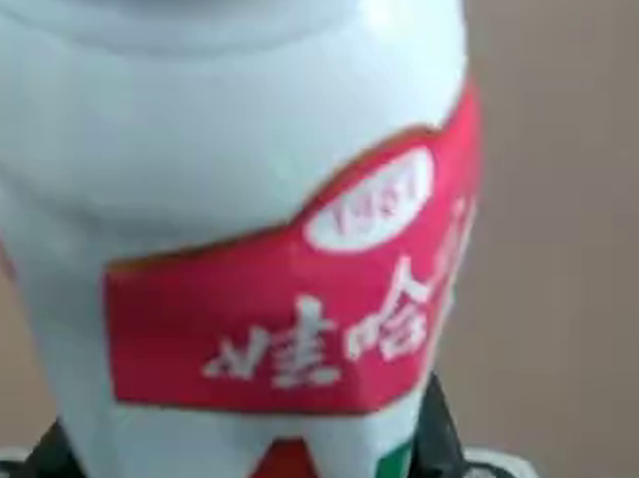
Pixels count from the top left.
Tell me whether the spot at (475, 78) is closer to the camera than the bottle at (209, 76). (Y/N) N
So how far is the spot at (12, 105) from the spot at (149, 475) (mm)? 51 millimeters
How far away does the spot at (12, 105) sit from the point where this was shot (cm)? 5.7 centimeters
